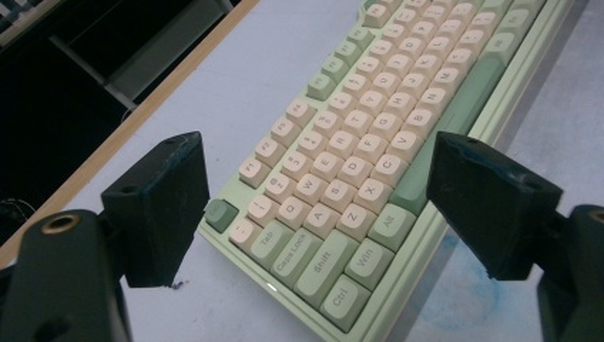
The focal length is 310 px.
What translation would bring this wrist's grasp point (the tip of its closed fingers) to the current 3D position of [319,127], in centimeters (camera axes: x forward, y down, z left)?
(10.8, -2.6, -0.7)

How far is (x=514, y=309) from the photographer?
0.146 m

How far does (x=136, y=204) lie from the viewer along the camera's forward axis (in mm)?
69

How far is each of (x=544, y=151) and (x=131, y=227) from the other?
0.695ft

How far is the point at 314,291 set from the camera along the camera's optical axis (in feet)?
0.520

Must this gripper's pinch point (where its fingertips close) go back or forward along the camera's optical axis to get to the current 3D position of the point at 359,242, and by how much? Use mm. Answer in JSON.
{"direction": "forward", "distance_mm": 64}

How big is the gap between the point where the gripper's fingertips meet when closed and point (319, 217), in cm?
8.0

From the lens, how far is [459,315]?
6.03 inches

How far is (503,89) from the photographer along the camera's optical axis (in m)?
0.188

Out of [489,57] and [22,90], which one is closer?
[489,57]

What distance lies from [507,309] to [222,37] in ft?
1.484

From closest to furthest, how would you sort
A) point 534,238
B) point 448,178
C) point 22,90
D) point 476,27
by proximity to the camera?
1. point 534,238
2. point 448,178
3. point 476,27
4. point 22,90

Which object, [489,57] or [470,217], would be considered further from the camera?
[489,57]

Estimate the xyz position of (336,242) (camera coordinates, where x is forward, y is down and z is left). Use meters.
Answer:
(0.168, 0.039, -0.019)

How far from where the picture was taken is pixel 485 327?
0.147 metres

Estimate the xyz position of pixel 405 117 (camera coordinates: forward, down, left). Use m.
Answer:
(0.201, -0.035, -0.067)

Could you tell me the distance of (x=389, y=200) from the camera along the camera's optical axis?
0.574 ft

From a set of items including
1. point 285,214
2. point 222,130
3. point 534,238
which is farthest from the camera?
point 222,130

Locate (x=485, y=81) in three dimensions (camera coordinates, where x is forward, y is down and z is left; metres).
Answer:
(0.188, -0.055, -0.112)

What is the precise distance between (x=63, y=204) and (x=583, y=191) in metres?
0.500

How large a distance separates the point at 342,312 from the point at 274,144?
0.392 ft

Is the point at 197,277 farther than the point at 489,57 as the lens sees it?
Yes

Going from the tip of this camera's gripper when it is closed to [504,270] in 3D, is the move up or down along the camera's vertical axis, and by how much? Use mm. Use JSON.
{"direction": "down", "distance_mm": 29}

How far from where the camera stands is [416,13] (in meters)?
0.244

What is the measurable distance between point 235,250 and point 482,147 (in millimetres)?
154

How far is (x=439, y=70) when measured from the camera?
0.677 feet
